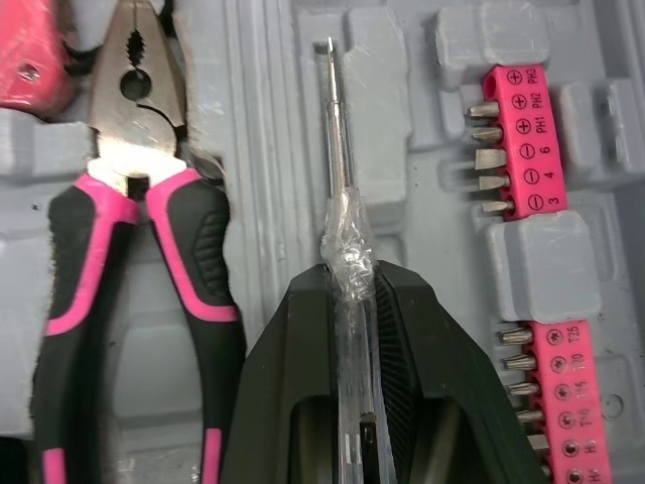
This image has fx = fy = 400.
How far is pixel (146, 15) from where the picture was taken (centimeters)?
Around 11.5 cm.

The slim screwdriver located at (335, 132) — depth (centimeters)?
Around 11.3 cm.

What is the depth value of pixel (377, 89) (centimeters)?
Around 11.6 cm.

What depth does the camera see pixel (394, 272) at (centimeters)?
Around 8.9 cm.

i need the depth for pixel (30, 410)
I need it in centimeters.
Around 10.2 cm.

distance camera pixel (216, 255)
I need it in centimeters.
Around 11.1 cm.

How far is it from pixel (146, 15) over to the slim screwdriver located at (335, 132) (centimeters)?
Around 6.6 cm.

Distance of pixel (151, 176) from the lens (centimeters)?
Around 11.1 cm.

